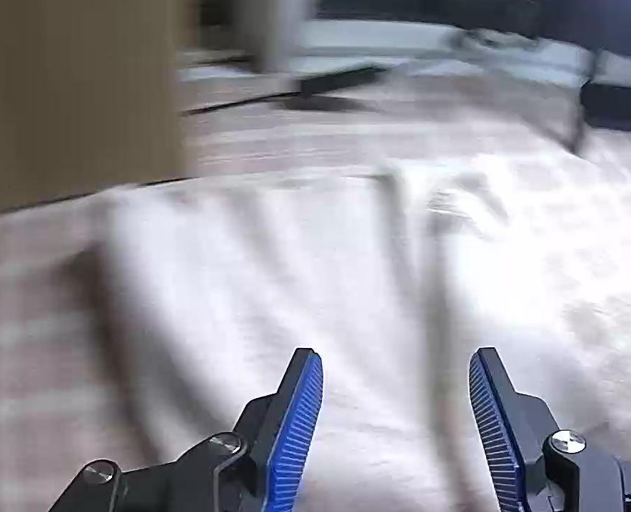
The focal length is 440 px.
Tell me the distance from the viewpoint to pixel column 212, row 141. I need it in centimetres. 27.5 centimetres.
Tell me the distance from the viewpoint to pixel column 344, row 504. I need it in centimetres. The depth is 16.4 centimetres.
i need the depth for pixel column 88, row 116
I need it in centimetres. It's about 19.9 centimetres away.
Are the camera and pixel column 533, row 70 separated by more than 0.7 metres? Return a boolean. False
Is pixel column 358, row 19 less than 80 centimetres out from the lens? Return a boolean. True
